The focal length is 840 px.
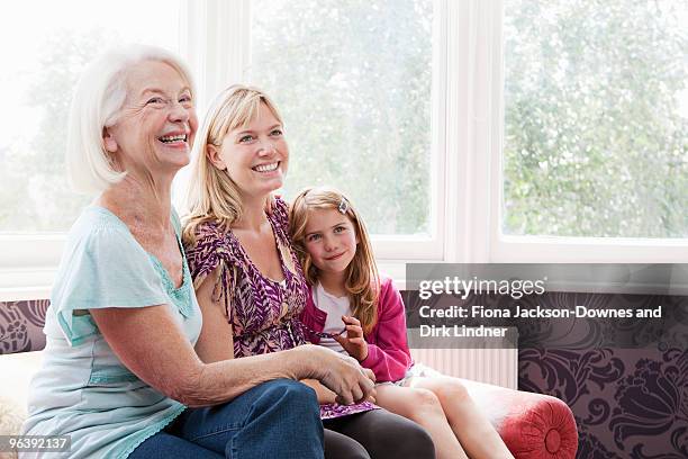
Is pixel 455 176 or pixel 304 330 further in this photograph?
pixel 455 176

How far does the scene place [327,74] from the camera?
3156mm

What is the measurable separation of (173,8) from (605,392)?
2.10 meters

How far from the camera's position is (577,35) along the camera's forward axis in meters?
3.18

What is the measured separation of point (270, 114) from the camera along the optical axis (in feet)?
6.77

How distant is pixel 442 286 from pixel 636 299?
2.36 ft

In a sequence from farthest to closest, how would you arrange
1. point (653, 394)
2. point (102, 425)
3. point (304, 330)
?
1. point (653, 394)
2. point (304, 330)
3. point (102, 425)

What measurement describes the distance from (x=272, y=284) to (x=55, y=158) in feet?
3.89

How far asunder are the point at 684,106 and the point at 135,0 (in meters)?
2.04

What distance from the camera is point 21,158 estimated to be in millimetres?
2734

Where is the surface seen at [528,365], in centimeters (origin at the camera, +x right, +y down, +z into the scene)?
(70, 51, 318)

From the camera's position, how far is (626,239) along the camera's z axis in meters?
3.20

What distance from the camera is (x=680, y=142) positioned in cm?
317

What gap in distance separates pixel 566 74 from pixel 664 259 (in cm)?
78

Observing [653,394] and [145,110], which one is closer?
[145,110]

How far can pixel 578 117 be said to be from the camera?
3.20 m

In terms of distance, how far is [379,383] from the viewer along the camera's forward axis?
221 centimetres

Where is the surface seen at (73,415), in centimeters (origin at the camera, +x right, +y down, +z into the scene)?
(-49, 34, 153)

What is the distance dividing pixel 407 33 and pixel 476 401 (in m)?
1.50

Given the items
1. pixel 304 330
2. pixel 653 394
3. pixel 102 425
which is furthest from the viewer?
pixel 653 394

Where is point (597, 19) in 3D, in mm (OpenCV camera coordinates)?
(949, -785, 3156)

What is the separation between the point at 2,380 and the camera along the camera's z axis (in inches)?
74.5

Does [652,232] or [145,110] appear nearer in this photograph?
[145,110]
